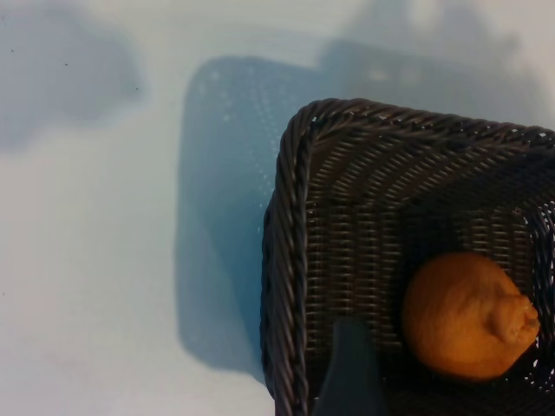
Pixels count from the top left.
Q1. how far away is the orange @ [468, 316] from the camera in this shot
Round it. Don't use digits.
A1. twenty-eight centimetres

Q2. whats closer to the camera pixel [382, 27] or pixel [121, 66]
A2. pixel [121, 66]

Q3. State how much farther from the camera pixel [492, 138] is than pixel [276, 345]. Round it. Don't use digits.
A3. five centimetres

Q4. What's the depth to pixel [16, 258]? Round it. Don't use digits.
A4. twenty-four centimetres

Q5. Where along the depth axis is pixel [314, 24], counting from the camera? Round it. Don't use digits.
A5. thirty-three centimetres

